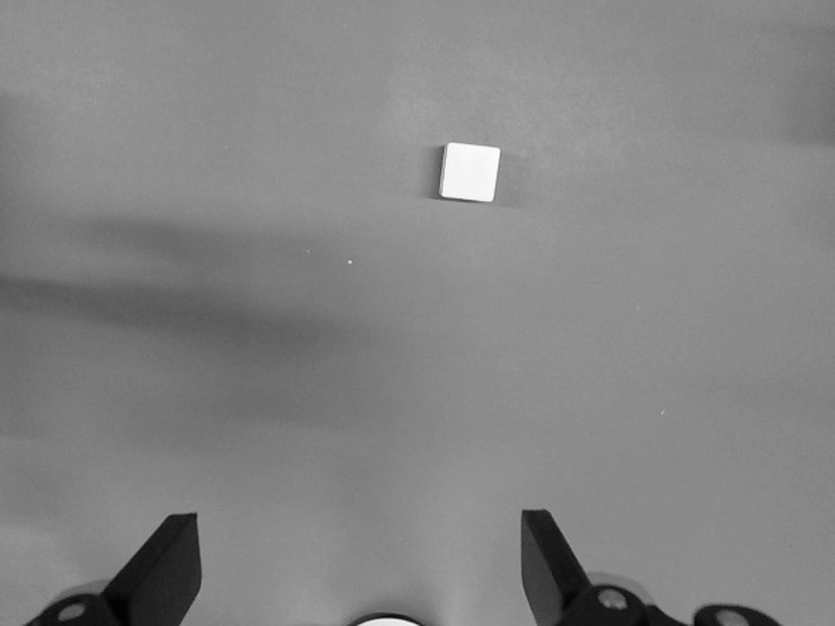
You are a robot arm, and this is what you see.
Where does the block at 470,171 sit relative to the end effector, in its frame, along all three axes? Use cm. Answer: 8.3 right / 15.8 up / 36.5 forward
